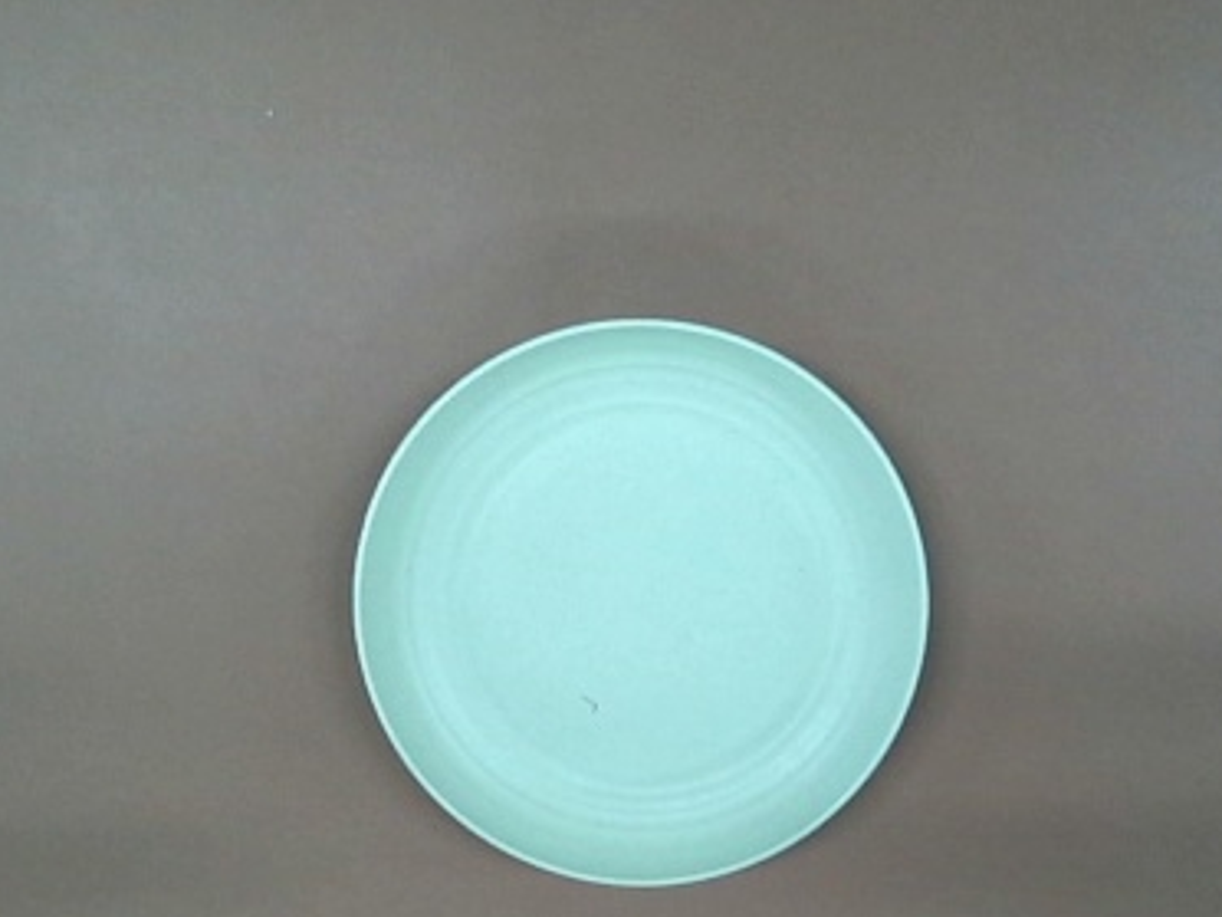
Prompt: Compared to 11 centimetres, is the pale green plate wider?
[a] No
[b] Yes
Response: b

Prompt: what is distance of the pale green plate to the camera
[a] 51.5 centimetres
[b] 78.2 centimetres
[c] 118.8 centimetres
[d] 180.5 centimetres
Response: a

